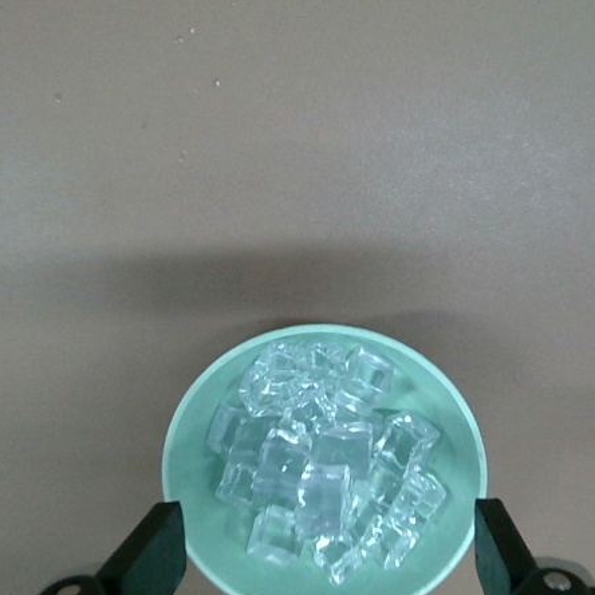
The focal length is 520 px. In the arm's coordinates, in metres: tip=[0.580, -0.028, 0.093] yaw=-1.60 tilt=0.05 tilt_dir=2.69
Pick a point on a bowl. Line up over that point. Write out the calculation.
Bowl: pixel (296, 592)
Where the gripper would land: (342, 421)
Error right in the image ≈ -0.022 m
Error up in the image ≈ -0.076 m
Image right, in the arm's axes = (cos(yaw), sin(yaw)) = (cos(-1.60), sin(-1.60)) = (-0.029, -1.000)
Image up, in the arm's axes = (-sin(yaw), cos(yaw)) = (1.000, -0.029)
Move = error right × image right + error up × image up = -0.022 × (-0.029, -1.000) + (-0.076) × (1.000, -0.029) = (-0.075, 0.024) m
Target = tip + move = (0.580, -0.028) + (-0.075, 0.024) = (0.505, -0.004) m
Distance to move = √((-0.075)² + 0.024²) = 0.079 m
Lined up before moving (within 0.02 m)? 0.079 ≥ 0.02, so no
